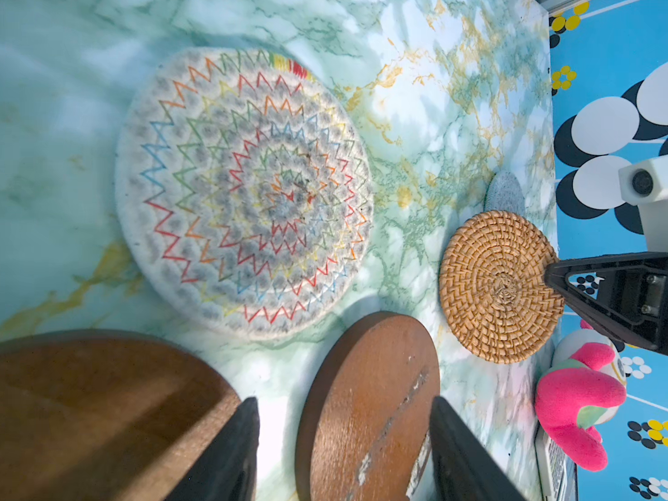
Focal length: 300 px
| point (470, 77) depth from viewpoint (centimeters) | 24 |
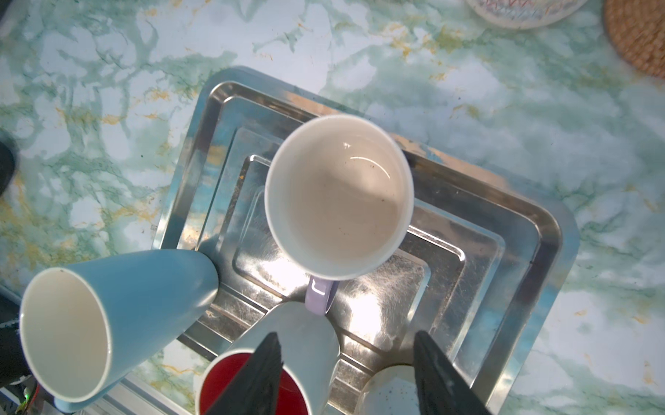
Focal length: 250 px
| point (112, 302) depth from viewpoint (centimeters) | 16 |
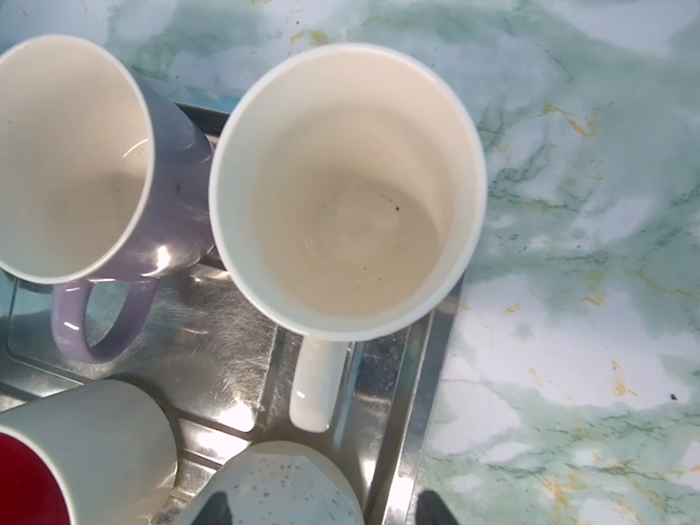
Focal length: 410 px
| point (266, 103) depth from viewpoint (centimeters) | 13 |
